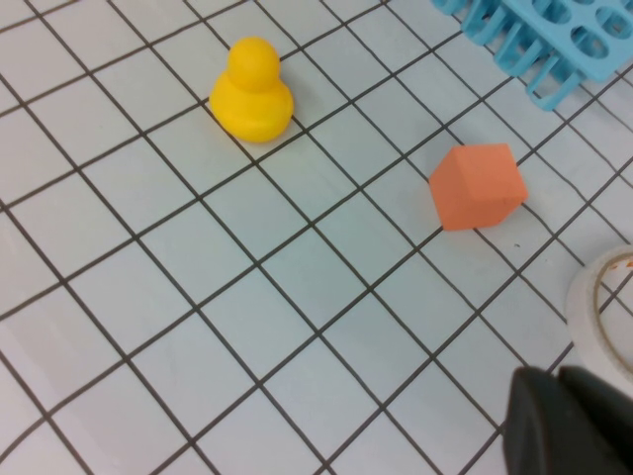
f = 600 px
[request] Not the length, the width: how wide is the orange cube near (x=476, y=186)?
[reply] Just about 2.0 inches.
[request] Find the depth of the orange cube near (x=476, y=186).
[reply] 13.0 inches from the camera.
